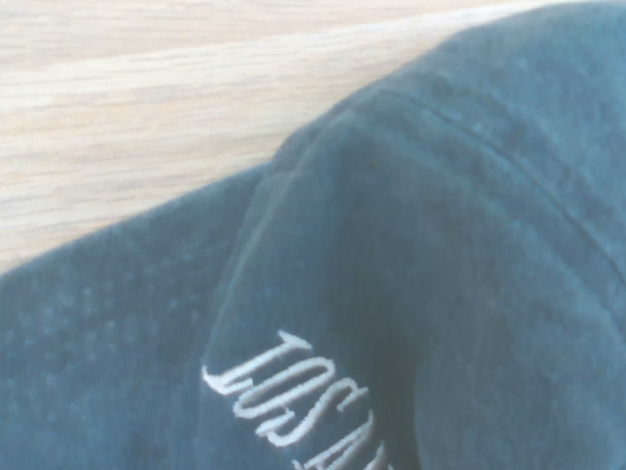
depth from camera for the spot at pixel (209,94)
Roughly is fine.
7 inches.

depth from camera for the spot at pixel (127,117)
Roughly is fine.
7 inches.

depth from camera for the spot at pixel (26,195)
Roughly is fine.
7 inches.

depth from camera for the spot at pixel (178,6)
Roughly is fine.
7 inches.

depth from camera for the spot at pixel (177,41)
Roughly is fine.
7 inches.

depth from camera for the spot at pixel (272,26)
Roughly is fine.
7 inches.

